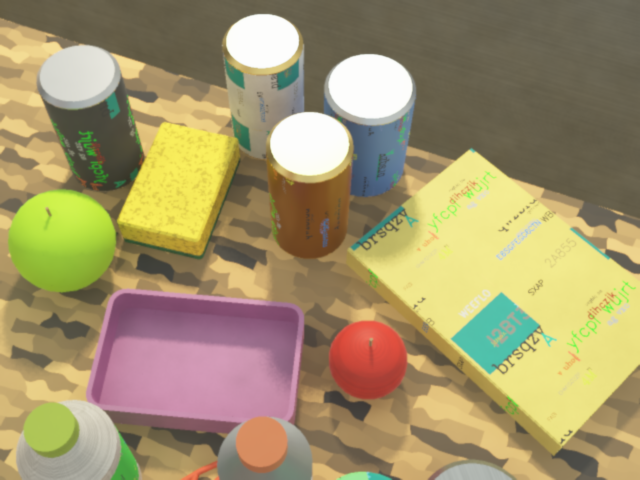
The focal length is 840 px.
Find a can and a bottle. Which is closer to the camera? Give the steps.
Can: at (309, 183), depth ≈ 61.3 cm
Bottle: at (265, 452), depth ≈ 48.3 cm
Depths: 48.3 < 61.3
Closer to the camera: bottle
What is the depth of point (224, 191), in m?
0.73
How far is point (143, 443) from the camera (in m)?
0.63
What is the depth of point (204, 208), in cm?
70.1
